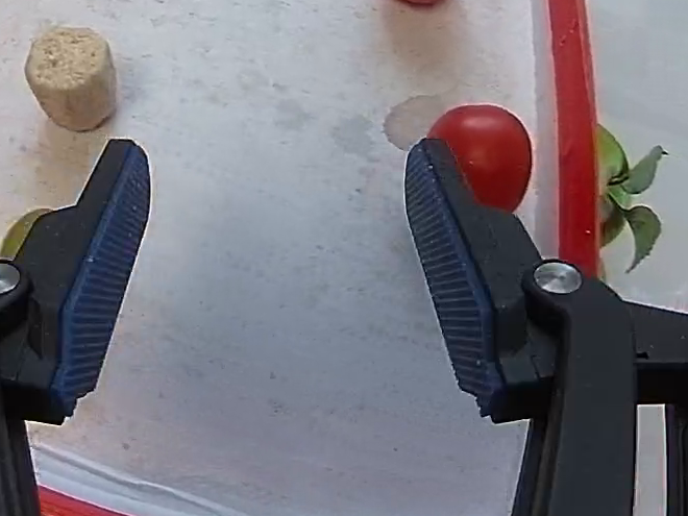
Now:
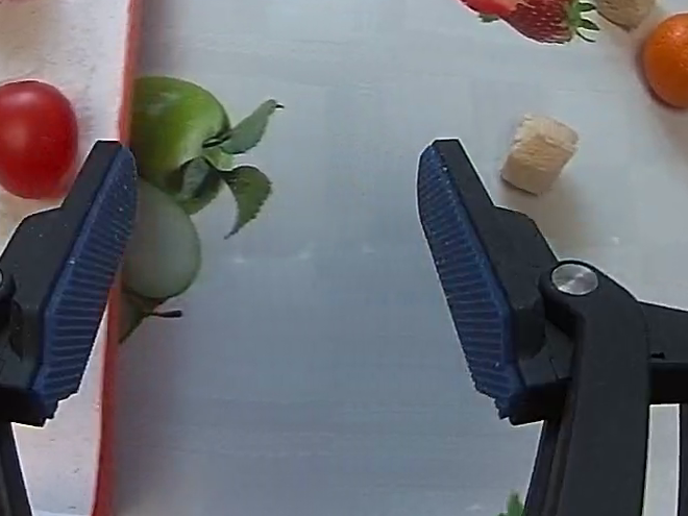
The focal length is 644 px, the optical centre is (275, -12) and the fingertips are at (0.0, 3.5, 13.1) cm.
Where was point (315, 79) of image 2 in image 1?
[684, 131]
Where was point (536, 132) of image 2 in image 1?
out of view
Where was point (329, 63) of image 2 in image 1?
out of view
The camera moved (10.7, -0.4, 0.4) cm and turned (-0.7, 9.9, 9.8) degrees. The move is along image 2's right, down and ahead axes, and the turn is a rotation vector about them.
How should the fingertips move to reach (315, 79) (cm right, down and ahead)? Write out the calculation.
Match in image 1: (684, 131)
Lens distortion: too large to triangulate
Depth ≈ 21.3 cm
Right of the camera = (x - centre x) · depth / focal length = (315 - 275) · 21.3 / 644 = 1.3 cm
Down from the camera = (y - centre y) · depth / focal length = (79 - (-12)) · 21.3 / 644 = 3.0 cm
From the fingertips = (right, down, depth) - fingertips = (1.3, 3.0, 21.3) - (0.0, 3.5, 13.1) = (1.3, -0.5, 8.2) cm
Between the fingers? no
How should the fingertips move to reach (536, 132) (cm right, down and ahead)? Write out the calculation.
Match in image 1: out of view, so can't triangulate
Depth ≈ 17.9 cm
Right of the camera ≈ 7.9 cm
Down from the camera ≈ 4.3 cm
From the fingertips = (right, down, depth) - fingertips = (7.9, 4.3, 17.9) - (0.0, 3.5, 13.1) = (7.9, 0.8, 4.8) cm
Between the fingers? no
